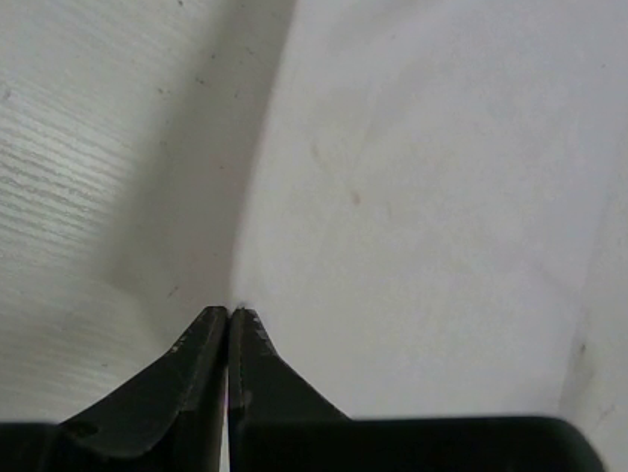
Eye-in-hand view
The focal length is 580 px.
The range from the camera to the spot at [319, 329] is 23 centimetres.
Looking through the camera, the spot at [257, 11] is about 21 centimetres away.
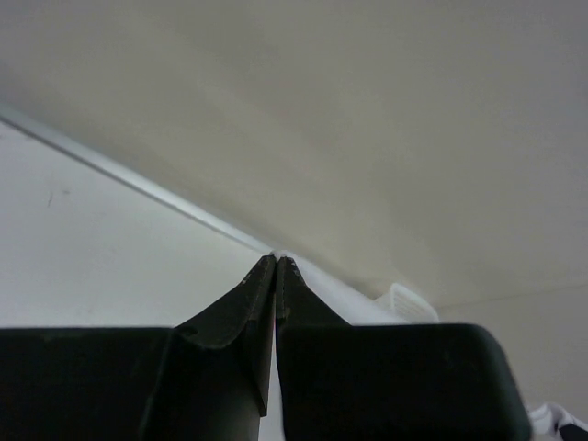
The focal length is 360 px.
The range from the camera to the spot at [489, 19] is 30 centimetres.
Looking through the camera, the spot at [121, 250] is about 45 centimetres away.
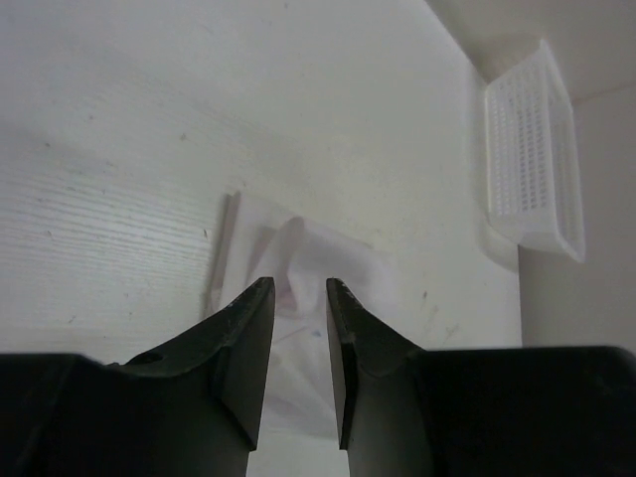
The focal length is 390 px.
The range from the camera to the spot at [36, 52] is 20 centimetres.
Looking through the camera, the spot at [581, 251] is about 72 centimetres away.
